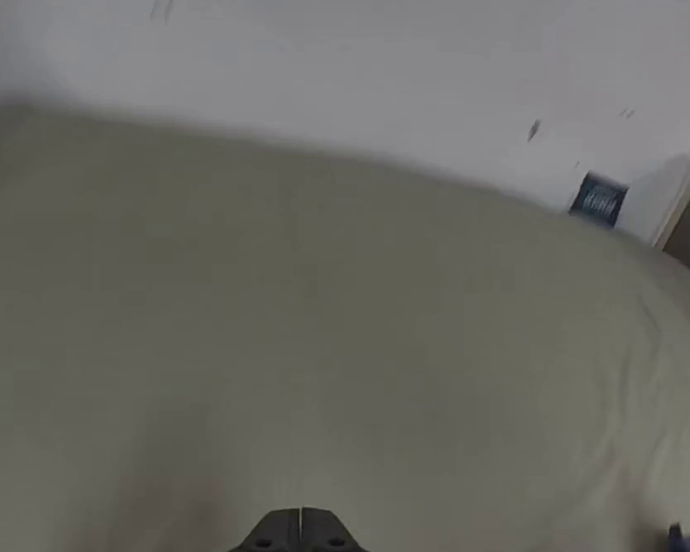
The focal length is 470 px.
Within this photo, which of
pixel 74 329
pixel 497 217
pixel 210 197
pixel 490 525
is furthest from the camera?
pixel 497 217

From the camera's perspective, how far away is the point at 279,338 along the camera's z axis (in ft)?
1.477

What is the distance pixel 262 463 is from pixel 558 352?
0.436 meters

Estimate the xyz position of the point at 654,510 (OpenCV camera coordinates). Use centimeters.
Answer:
(34.2, 24.2, 39.7)

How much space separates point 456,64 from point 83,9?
912 mm

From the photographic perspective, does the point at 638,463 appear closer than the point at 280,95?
Yes

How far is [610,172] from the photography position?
1260 millimetres

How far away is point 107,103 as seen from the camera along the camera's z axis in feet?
3.378

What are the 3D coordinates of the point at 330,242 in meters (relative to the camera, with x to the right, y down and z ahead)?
(-0.020, -0.047, 0.645)

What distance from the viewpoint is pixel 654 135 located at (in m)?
1.197

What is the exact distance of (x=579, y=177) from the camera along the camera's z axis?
1265mm

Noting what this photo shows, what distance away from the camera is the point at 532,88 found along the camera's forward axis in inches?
43.97

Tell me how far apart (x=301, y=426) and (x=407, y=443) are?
9.5 cm

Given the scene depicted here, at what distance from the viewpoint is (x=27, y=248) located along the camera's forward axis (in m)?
0.448

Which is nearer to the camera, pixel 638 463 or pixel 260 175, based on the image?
pixel 638 463

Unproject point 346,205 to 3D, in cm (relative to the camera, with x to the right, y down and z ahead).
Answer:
(0.3, -11.6, 76.7)

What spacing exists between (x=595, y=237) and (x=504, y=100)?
41.6cm

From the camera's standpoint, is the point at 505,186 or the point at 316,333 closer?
the point at 316,333

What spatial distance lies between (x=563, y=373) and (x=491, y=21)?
0.884 m

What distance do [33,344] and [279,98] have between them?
2.923 ft

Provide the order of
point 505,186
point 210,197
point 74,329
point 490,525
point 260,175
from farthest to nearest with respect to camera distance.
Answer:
point 505,186
point 260,175
point 210,197
point 74,329
point 490,525

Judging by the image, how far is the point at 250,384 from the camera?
0.391 metres

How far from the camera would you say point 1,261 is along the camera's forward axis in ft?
1.375
